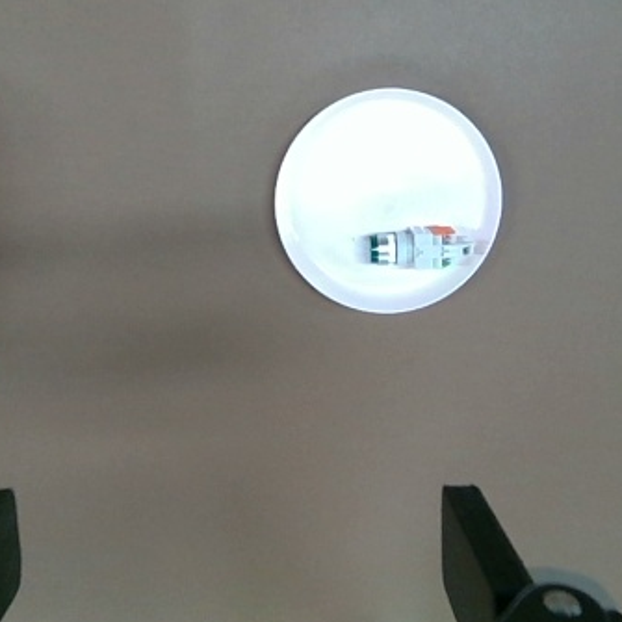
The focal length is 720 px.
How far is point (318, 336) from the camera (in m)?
0.625
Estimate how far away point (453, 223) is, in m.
0.597
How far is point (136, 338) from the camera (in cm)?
63.1
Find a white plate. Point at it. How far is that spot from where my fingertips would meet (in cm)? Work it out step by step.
Where the fingertips would meet: at (230, 498), depth ≈ 16.4 cm
White plate: at (390, 160), depth ≈ 59.3 cm
Forward = object depth − fingertip depth = 59.3 − 16.4 = 42.9 cm
Right of the fingertips ≈ 10.4 cm
Down from the fingertips ≈ -12.3 cm
Total distance = √(forward² + right² + down²) = √(42.9² + 10.4² + (-12.3)²) = 45.8 cm
